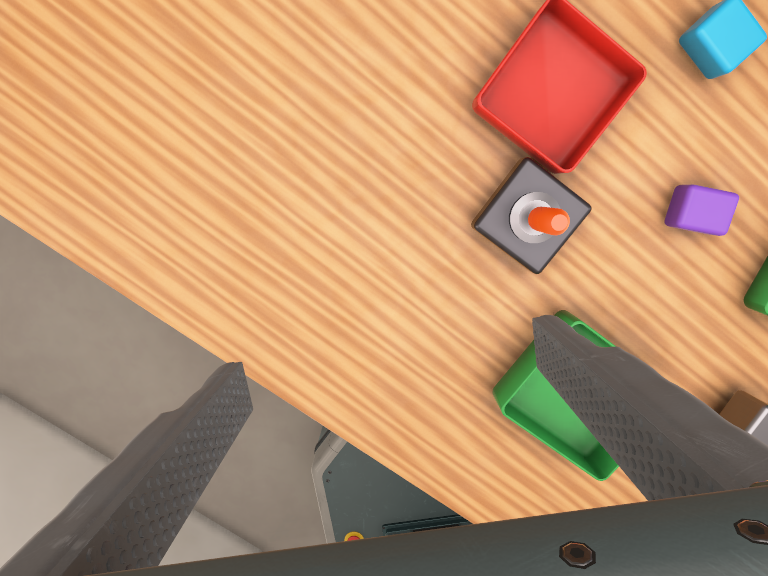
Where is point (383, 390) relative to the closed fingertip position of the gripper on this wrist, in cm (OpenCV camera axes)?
(-0.3, 8.7, 33.9)

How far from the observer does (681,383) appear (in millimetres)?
539

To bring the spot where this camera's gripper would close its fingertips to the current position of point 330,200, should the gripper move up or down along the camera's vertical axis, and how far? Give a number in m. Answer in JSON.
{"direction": "up", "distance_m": 0.129}

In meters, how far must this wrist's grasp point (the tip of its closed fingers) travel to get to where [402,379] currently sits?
0.34

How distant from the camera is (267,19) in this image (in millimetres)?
461

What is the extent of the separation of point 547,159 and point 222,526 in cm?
145.4

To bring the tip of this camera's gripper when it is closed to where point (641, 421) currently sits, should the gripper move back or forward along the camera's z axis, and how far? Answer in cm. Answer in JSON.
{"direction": "back", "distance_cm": 9.2}

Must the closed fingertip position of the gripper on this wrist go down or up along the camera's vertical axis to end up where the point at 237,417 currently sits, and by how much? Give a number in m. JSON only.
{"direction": "down", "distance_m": 0.019}

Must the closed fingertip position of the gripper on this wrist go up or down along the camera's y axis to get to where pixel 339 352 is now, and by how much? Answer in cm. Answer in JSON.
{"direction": "down", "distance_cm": 4.1}

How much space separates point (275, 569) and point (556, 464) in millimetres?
571

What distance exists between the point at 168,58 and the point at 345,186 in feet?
0.72

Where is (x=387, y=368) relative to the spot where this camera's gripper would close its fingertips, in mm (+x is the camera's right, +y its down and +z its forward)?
(2, 60, 333)

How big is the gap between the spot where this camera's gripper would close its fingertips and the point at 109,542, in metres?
0.12

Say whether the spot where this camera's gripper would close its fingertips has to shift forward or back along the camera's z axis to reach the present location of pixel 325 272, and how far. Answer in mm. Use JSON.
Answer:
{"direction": "forward", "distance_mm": 310}

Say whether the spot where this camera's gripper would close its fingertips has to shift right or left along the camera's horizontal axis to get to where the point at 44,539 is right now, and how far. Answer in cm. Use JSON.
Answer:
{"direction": "left", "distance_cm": 7.8}

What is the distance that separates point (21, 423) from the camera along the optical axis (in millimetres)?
1291

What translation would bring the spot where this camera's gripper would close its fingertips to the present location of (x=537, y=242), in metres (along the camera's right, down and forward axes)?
(0.155, -0.081, 0.266)

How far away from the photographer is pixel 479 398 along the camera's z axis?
1.790 feet

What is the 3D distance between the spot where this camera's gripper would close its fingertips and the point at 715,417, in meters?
0.12

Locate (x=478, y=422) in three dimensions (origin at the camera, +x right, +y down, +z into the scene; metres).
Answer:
(0.114, 0.162, 0.552)
